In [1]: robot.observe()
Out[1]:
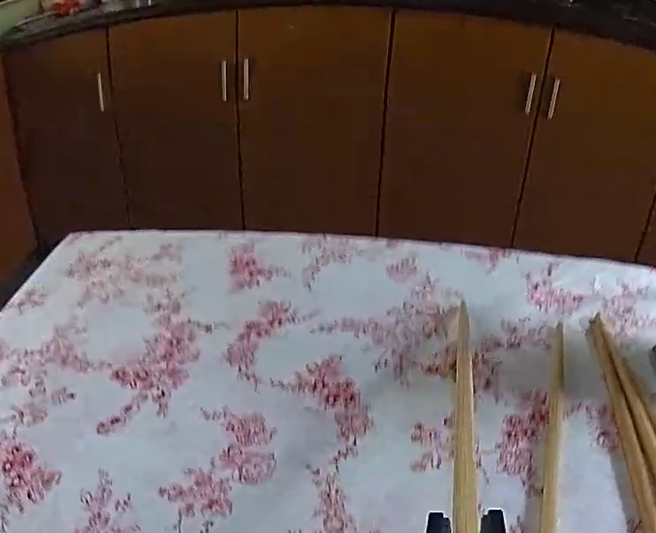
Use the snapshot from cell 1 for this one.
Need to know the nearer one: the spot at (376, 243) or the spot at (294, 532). the spot at (294, 532)
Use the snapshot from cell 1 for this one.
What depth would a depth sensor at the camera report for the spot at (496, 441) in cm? about 23.1cm
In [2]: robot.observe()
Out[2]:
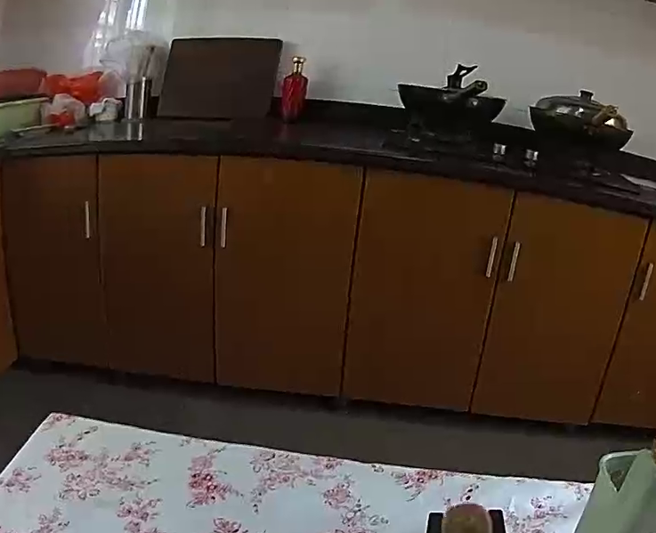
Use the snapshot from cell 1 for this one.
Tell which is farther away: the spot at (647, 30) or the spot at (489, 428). the spot at (647, 30)
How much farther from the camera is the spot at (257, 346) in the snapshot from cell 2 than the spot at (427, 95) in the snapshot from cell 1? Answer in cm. 23.4cm
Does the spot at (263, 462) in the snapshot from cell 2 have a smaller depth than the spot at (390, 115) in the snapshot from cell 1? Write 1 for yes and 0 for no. 1
